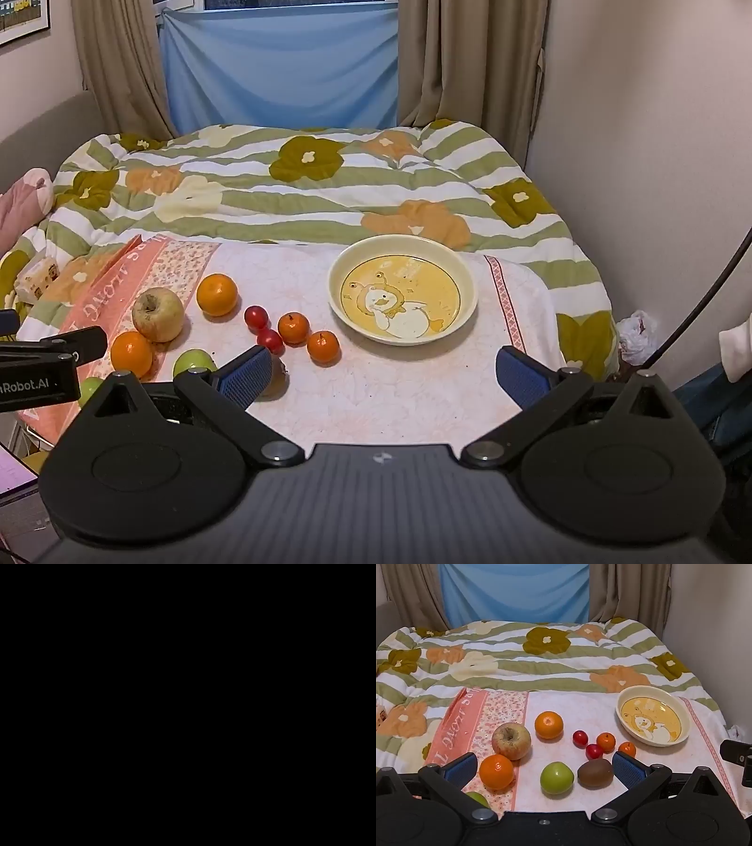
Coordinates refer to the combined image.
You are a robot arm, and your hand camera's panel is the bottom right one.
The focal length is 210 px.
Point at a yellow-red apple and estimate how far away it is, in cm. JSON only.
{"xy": [511, 740], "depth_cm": 36.4}
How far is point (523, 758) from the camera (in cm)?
40.0
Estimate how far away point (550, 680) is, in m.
0.894
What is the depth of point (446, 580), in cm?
129.5
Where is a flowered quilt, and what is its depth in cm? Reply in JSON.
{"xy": [520, 657], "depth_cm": 103.1}
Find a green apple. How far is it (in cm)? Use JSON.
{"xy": [557, 778], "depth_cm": 32.2}
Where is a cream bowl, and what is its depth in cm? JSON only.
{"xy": [685, 719], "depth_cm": 43.1}
